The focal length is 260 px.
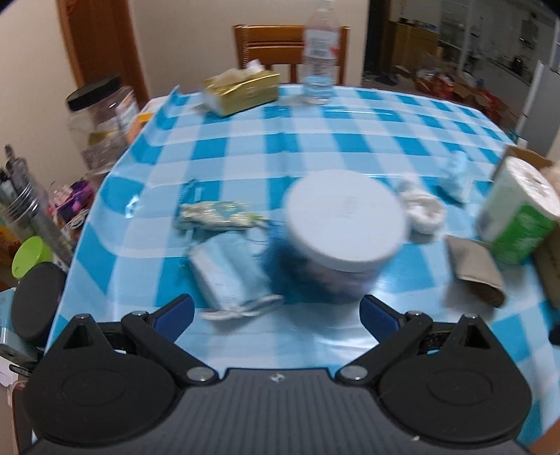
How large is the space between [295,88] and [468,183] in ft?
1.417

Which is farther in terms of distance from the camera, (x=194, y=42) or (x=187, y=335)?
(x=194, y=42)

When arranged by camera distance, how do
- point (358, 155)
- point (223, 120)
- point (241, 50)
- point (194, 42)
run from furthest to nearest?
point (194, 42) → point (241, 50) → point (223, 120) → point (358, 155)

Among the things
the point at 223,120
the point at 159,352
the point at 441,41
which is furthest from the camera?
the point at 441,41

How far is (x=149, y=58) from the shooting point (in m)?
1.542

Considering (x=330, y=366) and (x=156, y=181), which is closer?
(x=330, y=366)

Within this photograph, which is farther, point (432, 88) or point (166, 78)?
point (432, 88)

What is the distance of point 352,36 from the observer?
5.071 ft

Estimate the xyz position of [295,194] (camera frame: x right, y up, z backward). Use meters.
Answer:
(0.015, 0.033, -0.207)

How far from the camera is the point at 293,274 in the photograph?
242mm

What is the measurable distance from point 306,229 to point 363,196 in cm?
6.1

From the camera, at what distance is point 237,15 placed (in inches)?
54.41

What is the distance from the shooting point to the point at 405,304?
21.9 cm

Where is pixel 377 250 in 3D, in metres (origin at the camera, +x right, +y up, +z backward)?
(0.071, -0.010, -0.174)

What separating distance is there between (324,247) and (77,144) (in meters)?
0.389

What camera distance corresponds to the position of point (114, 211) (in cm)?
27.5

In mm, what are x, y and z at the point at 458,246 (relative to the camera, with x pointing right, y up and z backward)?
(200, -12, -238)

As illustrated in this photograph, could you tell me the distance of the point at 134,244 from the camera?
10.40 inches

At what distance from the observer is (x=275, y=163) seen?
349 mm

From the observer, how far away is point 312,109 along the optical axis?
461 mm

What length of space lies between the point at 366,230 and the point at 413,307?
101 mm

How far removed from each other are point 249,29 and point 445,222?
833mm

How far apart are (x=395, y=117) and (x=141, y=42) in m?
2.046
